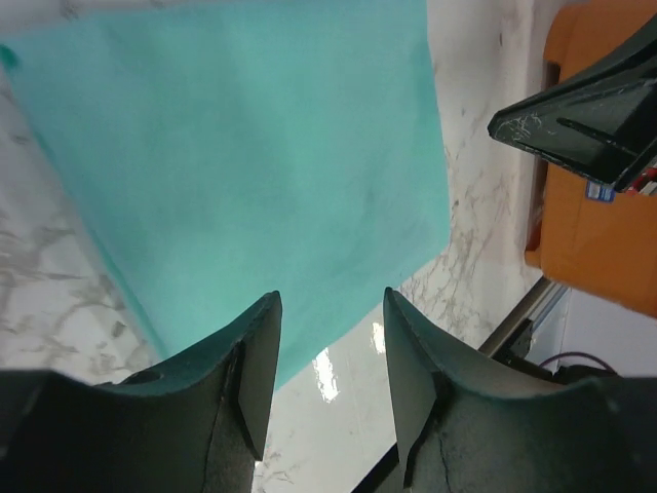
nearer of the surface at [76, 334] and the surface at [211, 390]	the surface at [211, 390]
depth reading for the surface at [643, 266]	42.7 cm
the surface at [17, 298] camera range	15.6 cm
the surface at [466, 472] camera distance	6.3 cm
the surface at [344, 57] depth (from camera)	22.0 cm
